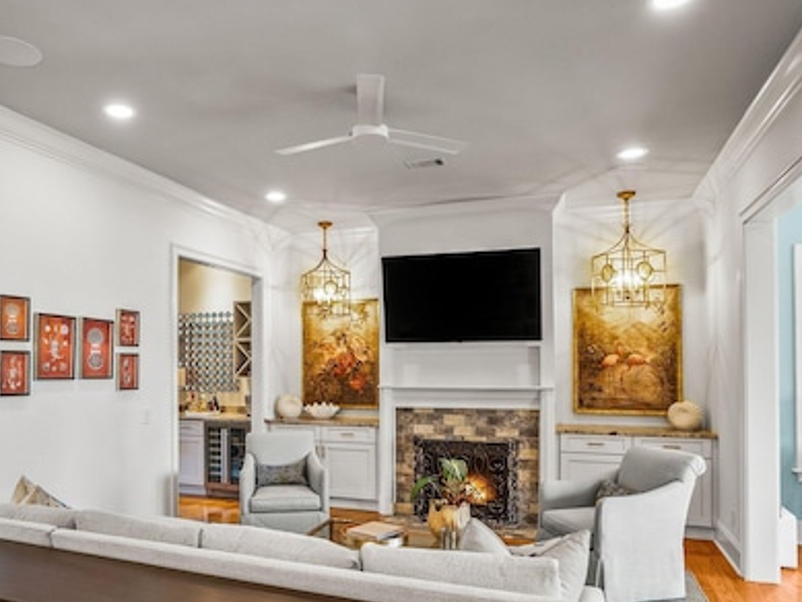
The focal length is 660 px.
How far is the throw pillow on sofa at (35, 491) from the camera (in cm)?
325.4
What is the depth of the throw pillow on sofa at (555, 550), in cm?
220.7
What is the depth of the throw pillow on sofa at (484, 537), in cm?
236.6
